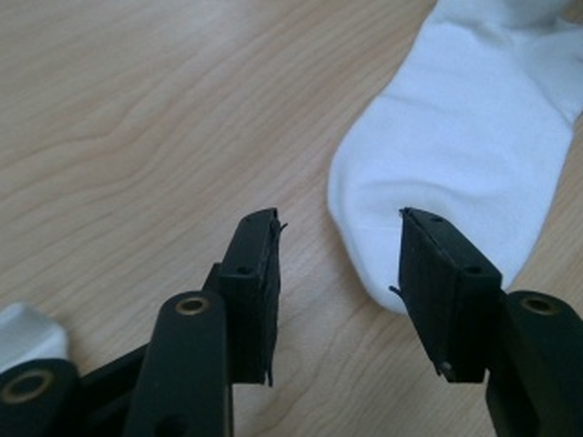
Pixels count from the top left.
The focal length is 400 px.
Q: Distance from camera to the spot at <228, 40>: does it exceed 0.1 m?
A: Yes.
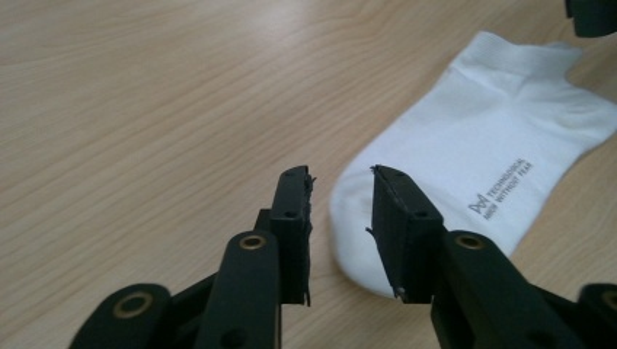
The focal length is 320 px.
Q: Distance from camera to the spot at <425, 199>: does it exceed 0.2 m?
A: No.
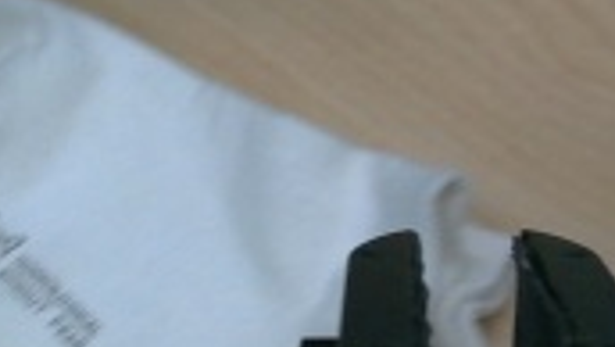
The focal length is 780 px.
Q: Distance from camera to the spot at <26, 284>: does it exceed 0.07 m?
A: Yes.
